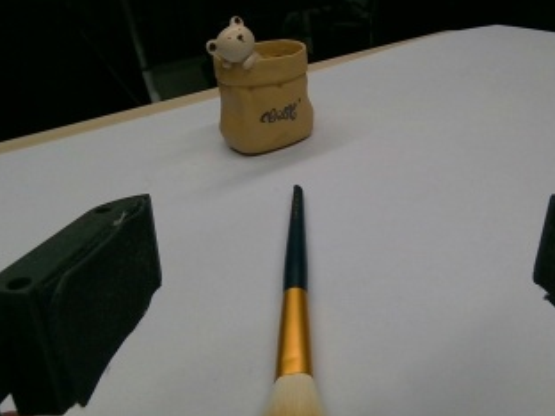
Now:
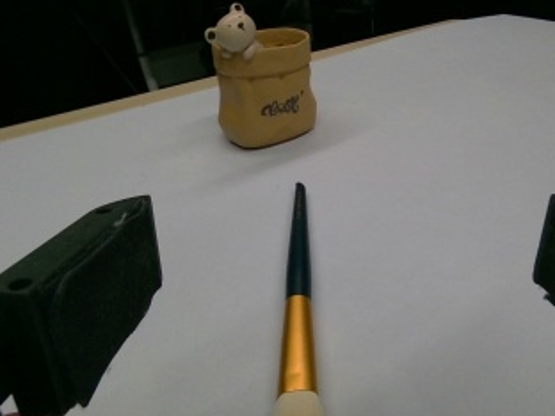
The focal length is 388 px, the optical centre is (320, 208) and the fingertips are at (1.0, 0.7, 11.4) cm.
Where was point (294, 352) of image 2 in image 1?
[290, 339]
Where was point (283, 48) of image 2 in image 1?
[280, 59]
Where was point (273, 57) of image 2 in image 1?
[271, 67]
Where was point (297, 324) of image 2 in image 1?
[294, 314]
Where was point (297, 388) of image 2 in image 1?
[294, 370]
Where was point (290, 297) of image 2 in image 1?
[287, 290]
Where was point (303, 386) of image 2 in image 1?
[299, 369]
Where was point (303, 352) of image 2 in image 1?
[299, 340]
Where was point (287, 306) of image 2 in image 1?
[284, 299]
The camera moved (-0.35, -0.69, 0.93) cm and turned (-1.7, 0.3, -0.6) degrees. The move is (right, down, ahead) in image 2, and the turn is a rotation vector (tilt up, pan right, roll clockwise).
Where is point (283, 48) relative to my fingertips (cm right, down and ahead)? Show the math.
In image 1: (280, 59)
Lens distortion: small
Without the rotation = (280, 59) rotated by (1.7, -0.3, 0.6) degrees = (279, 45)
Parallax in x = 279 − 283 = -4 px, too small to triangulate
Depth ≈ 28.4 cm
Right of the camera = (x − centre x) × depth ÷ focal length = (283 − 320) × 28.4 ÷ 388 = -2.7 cm
Down from the camera = (y − centre y) × depth ÷ focal length = (48 − 208) × 28.4 ÷ 388 = -11.7 cm
Offset = (right, down, depth) − fingertips = (-2.7, -11.7, 28.4) − (1.0, 0.7, 11.4) = (-3.7, -12.4, 17.0) cm
Between the fingers? no
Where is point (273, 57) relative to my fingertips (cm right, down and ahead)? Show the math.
In image 1: (271, 67)
Lens distortion: small
Without the rotation = (271, 67) rotated by (1.7, -0.3, 0.6) degrees = (270, 53)
Parallax in y = 53 − 57 = -4 px, too small to triangulate
Depth ≈ 28.3 cm
Right of the camera = (x − centre x) × depth ÷ focal length = (273 − 320) × 28.3 ÷ 388 = -3.4 cm
Down from the camera = (y − centre y) × depth ÷ focal length = (57 − 208) × 28.3 ÷ 388 = -11.0 cm
Offset = (right, down, depth) − fingertips = (-3.4, -11.0, 28.3) − (1.0, 0.7, 11.4) = (-4.4, -11.7, 16.9) cm
Between the fingers? no
